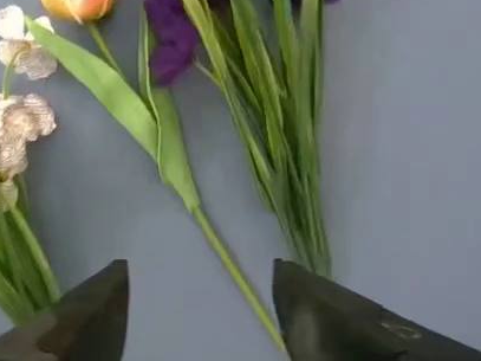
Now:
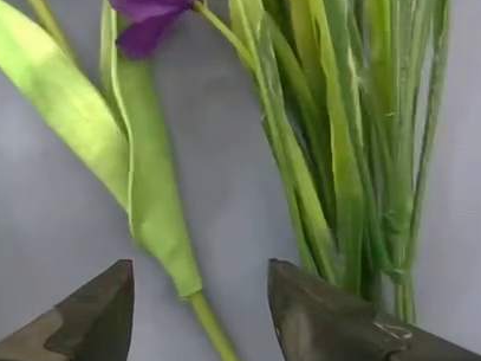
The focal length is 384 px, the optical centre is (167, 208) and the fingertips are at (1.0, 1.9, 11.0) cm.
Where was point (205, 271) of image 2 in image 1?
[201, 193]
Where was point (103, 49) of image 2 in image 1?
[141, 73]
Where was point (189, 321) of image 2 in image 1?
[192, 222]
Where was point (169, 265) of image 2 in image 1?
[181, 191]
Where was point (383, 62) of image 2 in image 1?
[290, 82]
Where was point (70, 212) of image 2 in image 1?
[124, 165]
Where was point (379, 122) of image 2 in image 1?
[292, 113]
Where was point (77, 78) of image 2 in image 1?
[129, 92]
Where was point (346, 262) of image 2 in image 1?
[280, 187]
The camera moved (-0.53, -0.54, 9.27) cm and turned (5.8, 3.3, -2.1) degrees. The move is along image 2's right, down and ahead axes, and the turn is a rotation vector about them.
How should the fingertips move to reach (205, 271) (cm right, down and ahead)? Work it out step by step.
Match in image 1: (201, 193)
Lens distortion: small
Corrected for the turn = (201, 193) rotated by (-5.8, -3.3, 2.1) degrees = (179, 233)
Disparity in y = 233 - 271 = -38 px
Pixels from centre = 233 - 208 = 25 px
Depth = (focal length * move down - pixels from centre * move ahead) / disparity = (384 * (-0.54) - 25 * 9.27) / (-38) = (-207.36 - 231.75) / (-38) = -439.11 / (-38) = 11.6 cm
Right of the camera = (x - centre x) * depth / focal length = (205 - 167) * 11.6 / 384 = 1.1 cm
Down from the camera = (y - centre y) * depth / focal length = (271 - 208) * 11.6 / 384 = 1.9 cm
Offset = (right, down, depth) - fingertips = (1.1, 1.9, 11.6) - (1.0, 1.9, 11.0) = (0.1, 0.0, 0.6) cm
Would closing now pinch that exact spot? maybe
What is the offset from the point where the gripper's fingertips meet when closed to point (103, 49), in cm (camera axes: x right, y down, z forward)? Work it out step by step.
Match in image 1: (141, 73)
Lens distortion: small
Corrected for the turn = (141, 73) rotated by (-5.8, -3.3, 2.1) degrees = (124, 114)
Disparity in y = 114 - 49 = 65 px
Pixels from centre = 114 - 208 = -94 px
Depth = (focal length * move down - pixels from centre * move ahead) / disparity = (384 * (-0.54) - (-94) * 9.27) / 65 = (-207.36 - (-871.38)) / 65 = 664.02 / 65 = 10.2 cm
Right of the camera = (x - centre x) * depth / focal length = (103 - 167) * 10.2 / 384 = -1.7 cm
Down from the camera = (y - centre y) * depth / focal length = (49 - 208) * 10.2 / 384 = -4.2 cm
Offset = (right, down, depth) - fingertips = (-1.7, -4.2, 10.2) - (1.0, 1.9, 11.0) = (-2.7, -6.1, -0.8) cm
Would closing now pinch that exact spot? no
